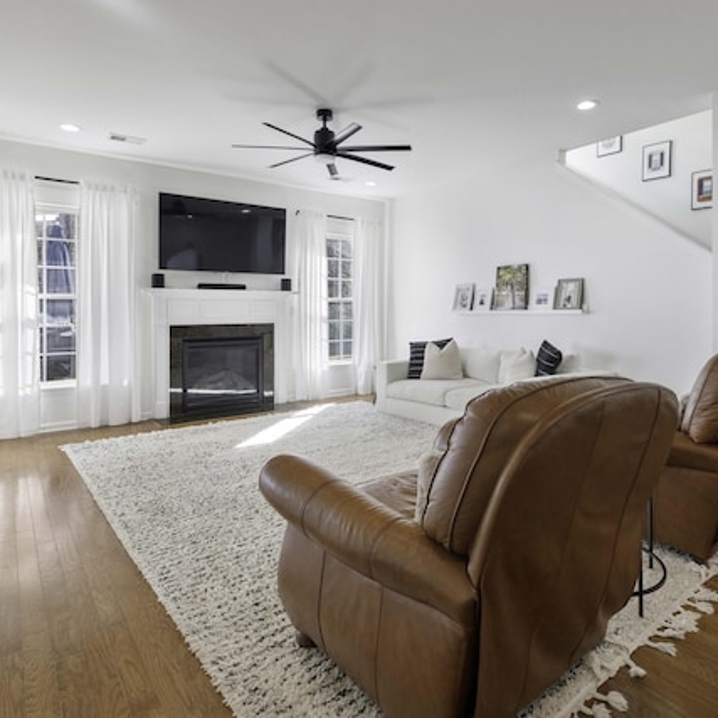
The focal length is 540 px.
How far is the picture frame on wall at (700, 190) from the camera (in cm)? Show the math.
Edge pixels: (701, 170), (701, 210)
Physical span ≈ 36.9 cm
Apparent span = 210 - 170 = 40 px
Distance = focal length * physical span / apparent span = 540 * 36.9 / 40 = 498.1 cm
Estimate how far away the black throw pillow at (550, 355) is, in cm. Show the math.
Edge pixels: (544, 339), (544, 376)
Physical span ≈ 33.0 cm
Apparent span = 376 - 339 = 37 px
Distance = focal length * physical span / apparent span = 540 * 33.0 / 37 = 481.6 cm
